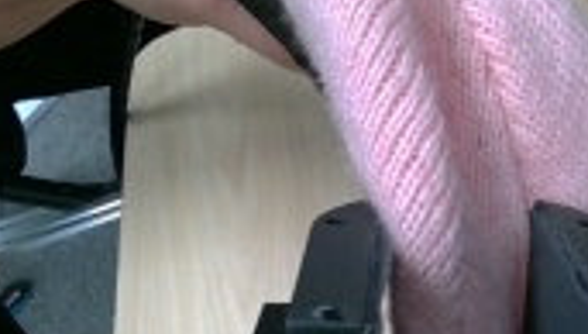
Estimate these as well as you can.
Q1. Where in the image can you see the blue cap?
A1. Not in frame

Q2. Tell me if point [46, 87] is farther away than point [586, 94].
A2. Yes

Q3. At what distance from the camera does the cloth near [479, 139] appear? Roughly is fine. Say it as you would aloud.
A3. Twelve centimetres

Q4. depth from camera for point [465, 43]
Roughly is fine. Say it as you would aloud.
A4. Twelve centimetres

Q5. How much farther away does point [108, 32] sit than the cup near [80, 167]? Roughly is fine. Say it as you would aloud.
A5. Cup not visible

